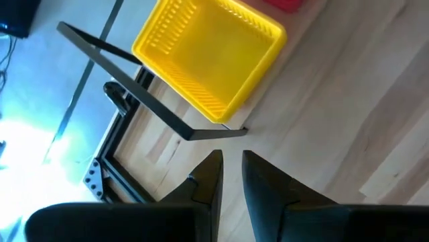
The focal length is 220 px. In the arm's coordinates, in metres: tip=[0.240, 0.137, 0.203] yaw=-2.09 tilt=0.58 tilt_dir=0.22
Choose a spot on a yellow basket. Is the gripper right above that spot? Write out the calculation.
Yellow basket: pixel (208, 57)
Going straight down, the gripper lands at: (286, 145)
Gap right in the picture ≈ -0.095 m
Gap up in the picture ≈ 0.123 m
Picture right, in the arm's axes = (cos(yaw), sin(yaw)) = (cos(-2.09), sin(-2.09)) = (-0.496, -0.868)
Picture up, in the arm's axes = (-sin(yaw), cos(yaw)) = (0.868, -0.496)
Move = gap right × picture right + gap up × picture up = -0.095 × (-0.496, -0.868) + 0.123 × (0.868, -0.496) = (0.154, 0.021) m
Goal = tip + move = (0.240, 0.137) + (0.154, 0.021) = (0.394, 0.158) m
Distance to move = √(0.154² + 0.021²) = 0.155 m
Lined up (within 0.02 m)? 0.155 ≥ 0.02, so no
